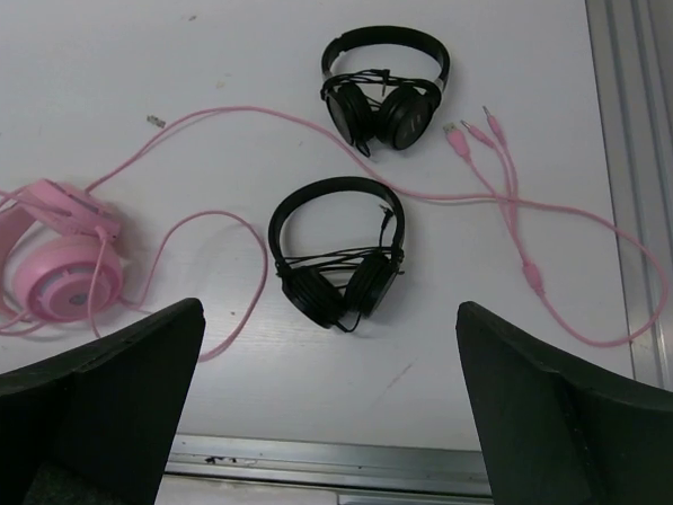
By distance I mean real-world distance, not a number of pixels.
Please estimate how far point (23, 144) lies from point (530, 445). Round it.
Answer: 73 centimeters
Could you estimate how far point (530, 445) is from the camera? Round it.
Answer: 9 centimeters
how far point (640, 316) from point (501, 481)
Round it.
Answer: 44 centimeters
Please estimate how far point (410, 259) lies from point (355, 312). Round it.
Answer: 9 centimeters
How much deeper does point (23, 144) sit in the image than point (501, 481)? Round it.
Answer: 51 centimeters
